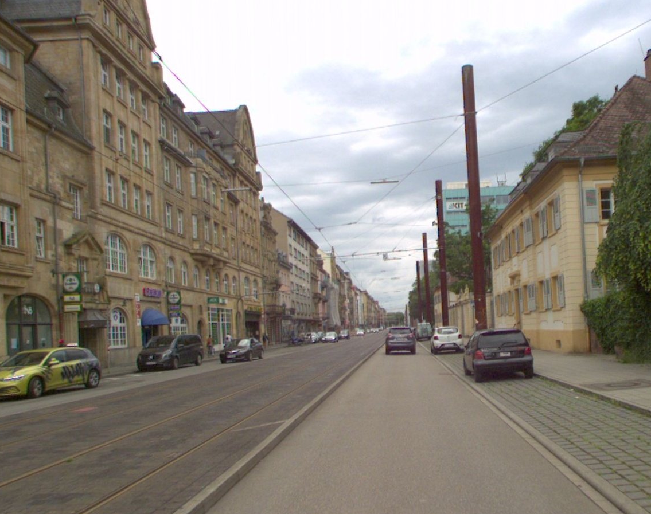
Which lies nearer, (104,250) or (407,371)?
(407,371)

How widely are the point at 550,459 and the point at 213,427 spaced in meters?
5.00

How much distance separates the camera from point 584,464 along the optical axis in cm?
540

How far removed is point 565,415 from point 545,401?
5.24 feet

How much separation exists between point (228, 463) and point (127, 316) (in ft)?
104

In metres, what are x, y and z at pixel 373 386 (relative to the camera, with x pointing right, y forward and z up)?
(1.32, 14.32, -3.38)

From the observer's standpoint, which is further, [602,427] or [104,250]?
[104,250]

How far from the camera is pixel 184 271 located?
4614 centimetres

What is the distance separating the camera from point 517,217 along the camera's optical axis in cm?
2895

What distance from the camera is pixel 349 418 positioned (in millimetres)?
9200

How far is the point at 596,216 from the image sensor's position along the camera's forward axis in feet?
68.3

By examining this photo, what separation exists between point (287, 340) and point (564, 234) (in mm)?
60444

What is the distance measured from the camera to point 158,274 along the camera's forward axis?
40.5 m

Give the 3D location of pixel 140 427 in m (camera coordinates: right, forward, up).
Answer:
(-2.90, 9.01, -2.70)

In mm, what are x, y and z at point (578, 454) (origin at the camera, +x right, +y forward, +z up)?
(2851, 5748, -2174)

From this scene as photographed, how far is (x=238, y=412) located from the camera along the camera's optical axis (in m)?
10.1

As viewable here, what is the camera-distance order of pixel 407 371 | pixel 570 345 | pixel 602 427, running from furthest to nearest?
pixel 570 345
pixel 407 371
pixel 602 427

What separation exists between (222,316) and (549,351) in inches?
1562

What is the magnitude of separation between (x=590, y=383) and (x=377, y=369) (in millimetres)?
9767

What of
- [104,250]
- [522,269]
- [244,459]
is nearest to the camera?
[244,459]

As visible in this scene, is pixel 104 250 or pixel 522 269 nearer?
pixel 522 269

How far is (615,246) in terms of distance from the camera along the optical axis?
41.4 ft

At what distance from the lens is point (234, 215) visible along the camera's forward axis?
6022 cm
